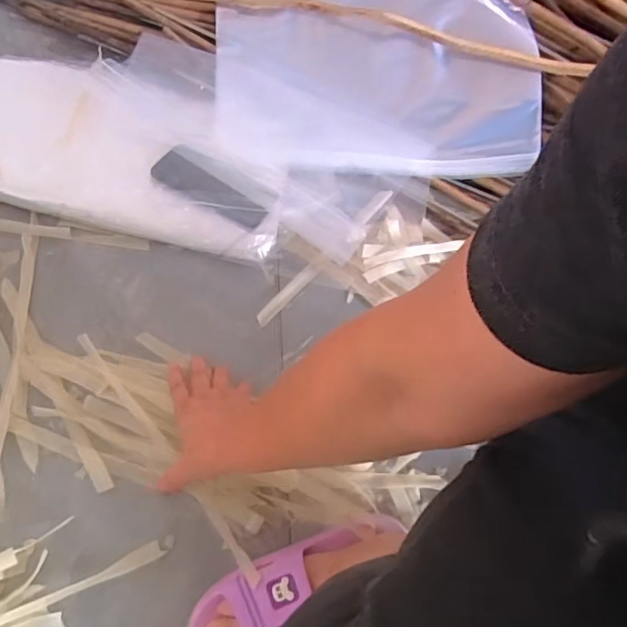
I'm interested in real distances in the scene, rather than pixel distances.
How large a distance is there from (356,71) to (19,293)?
55.8 cm

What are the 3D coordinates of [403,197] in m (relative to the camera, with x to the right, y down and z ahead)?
(0.123, -0.167, 0.778)

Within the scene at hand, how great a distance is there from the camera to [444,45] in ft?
2.46

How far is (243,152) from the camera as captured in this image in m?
0.72

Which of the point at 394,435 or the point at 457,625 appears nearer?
the point at 457,625

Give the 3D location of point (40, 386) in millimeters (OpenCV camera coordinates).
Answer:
(-305, 81, 575)

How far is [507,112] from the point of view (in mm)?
762

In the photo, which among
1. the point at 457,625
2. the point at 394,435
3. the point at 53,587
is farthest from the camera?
the point at 53,587

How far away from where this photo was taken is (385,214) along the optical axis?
0.78 metres

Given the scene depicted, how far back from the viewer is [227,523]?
22.44 inches

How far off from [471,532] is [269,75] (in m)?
0.69

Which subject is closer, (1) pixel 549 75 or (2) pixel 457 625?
(2) pixel 457 625

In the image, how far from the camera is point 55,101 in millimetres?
688

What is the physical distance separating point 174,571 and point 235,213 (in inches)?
15.99

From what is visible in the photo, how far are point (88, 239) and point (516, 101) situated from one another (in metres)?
0.60

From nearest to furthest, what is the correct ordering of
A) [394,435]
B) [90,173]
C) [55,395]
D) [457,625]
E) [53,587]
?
[457,625], [394,435], [53,587], [55,395], [90,173]

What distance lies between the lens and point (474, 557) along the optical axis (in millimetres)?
242

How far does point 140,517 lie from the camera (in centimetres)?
55.7

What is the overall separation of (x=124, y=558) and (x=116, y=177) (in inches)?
17.61

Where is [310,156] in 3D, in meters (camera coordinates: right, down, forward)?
(-0.006, -0.221, 0.746)

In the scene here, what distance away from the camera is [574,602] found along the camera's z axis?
8.80 inches

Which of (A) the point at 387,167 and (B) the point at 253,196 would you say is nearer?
(B) the point at 253,196

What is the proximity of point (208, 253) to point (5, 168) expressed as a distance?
0.936ft
